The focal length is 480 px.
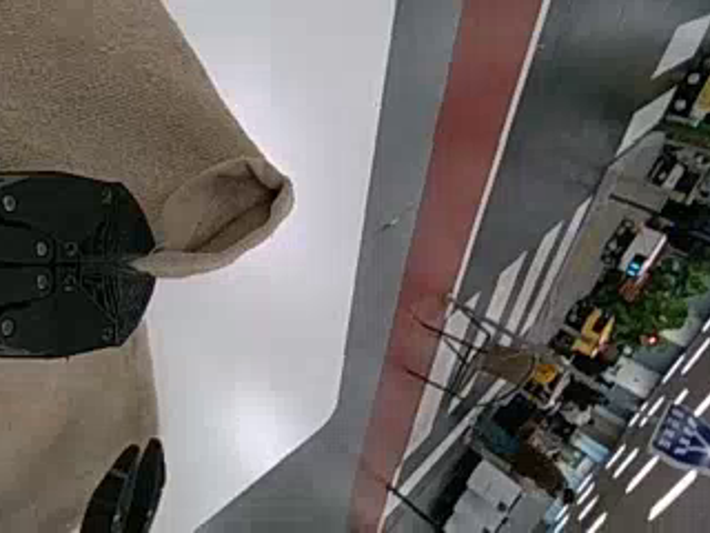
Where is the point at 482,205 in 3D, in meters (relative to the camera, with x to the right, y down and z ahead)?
(0.910, -0.440, 3.549)

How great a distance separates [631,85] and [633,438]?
692.0 centimetres

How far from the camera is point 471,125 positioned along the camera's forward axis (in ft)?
9.280

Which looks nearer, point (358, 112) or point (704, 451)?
point (358, 112)

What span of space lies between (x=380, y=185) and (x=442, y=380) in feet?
10.083

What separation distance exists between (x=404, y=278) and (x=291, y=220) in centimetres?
255.9

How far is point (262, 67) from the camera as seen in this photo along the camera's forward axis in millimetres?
433

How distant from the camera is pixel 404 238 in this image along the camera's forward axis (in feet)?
9.280

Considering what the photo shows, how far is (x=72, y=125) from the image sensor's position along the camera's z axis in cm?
29.2

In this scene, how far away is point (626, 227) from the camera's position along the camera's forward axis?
8.757m

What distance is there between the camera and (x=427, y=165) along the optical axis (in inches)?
103.97

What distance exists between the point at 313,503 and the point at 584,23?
404.0 cm

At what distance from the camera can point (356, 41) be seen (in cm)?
51.1

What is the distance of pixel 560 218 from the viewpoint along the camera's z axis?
547.2 centimetres

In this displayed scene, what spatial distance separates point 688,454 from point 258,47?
3.410 m

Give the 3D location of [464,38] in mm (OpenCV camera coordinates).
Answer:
(523, -1095, 2346)

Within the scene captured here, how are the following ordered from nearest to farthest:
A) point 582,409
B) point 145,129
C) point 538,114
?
point 145,129 → point 538,114 → point 582,409

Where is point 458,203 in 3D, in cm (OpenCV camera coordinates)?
(66.2, -41.2, 319.1)

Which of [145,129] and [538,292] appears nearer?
[145,129]

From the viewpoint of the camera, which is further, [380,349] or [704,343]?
[704,343]

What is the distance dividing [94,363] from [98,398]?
0.152ft

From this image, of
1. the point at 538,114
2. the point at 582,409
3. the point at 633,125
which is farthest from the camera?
the point at 582,409

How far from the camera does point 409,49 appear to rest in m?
2.035
